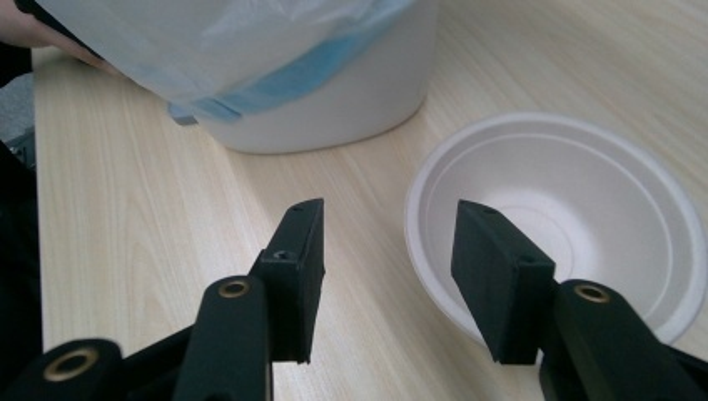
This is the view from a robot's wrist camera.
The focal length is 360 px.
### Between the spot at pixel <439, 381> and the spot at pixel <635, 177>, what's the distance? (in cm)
approx 14.6 centimetres

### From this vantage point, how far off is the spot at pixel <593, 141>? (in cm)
Roughly 19.5 centimetres.

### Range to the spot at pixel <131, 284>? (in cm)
That's 23.4 centimetres.

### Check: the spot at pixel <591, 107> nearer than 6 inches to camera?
nope

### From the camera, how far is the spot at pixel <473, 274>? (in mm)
89 millimetres or so.

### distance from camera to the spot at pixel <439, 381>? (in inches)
That's 7.4 inches.

